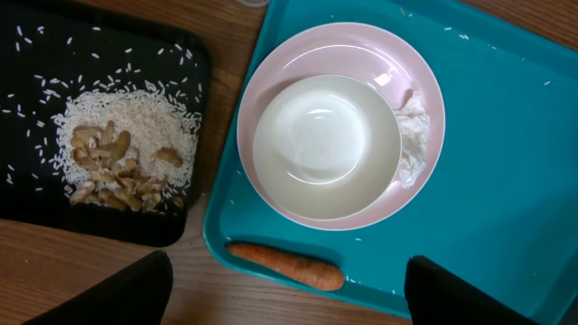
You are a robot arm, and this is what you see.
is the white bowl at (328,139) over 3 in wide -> yes
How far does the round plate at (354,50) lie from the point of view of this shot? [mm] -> 255
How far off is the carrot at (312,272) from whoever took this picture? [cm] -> 29.3
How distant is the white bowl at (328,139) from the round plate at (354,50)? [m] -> 0.082
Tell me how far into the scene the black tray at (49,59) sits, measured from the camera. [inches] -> 10.1
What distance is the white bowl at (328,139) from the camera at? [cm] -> 27.7
